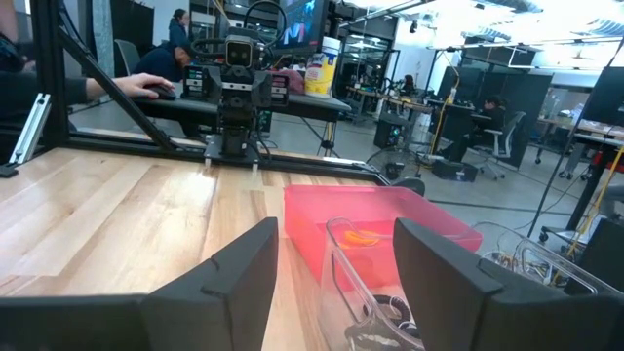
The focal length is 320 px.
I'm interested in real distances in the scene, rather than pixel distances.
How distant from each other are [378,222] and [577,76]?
5711 mm

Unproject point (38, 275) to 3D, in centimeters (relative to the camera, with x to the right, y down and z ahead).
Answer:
(-27.9, 10.1, 32.2)

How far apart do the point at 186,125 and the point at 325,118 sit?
469 millimetres

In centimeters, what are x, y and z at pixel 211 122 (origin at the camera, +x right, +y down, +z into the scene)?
(-32.7, -18.2, 104.7)

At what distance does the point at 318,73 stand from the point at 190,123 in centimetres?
48.3

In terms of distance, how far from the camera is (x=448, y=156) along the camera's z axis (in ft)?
15.257

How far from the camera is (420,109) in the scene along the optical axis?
4608 mm

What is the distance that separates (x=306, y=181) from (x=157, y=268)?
413 mm

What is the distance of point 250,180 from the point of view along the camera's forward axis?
0.672 meters

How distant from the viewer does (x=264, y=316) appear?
8.7 cm

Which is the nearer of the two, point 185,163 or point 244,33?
point 244,33

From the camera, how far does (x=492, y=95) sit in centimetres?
496.9

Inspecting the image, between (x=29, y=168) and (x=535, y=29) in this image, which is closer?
(x=29, y=168)

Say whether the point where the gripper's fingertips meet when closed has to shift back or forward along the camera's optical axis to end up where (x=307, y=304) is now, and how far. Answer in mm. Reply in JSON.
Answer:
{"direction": "forward", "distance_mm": 250}

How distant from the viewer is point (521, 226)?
3.094m

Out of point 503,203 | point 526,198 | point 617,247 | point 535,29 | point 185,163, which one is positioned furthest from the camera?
point 535,29

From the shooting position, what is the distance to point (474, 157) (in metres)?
5.341

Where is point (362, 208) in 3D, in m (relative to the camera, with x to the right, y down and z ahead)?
(0.097, 0.057, 0.584)

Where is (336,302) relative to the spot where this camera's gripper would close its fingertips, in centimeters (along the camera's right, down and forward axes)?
(1.7, 10.7, 20.6)

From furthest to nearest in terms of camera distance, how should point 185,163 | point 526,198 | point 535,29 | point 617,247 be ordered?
point 535,29 → point 526,198 → point 617,247 → point 185,163

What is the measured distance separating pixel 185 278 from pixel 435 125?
4.969 meters

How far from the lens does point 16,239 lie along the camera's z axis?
14.47 inches

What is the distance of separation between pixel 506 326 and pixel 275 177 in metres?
0.673

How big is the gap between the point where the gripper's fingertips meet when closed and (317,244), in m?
0.302

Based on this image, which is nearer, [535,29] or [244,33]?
[244,33]

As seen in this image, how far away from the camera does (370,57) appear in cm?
524.5

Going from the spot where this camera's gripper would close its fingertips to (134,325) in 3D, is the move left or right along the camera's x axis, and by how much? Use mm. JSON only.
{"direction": "left", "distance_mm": 30}
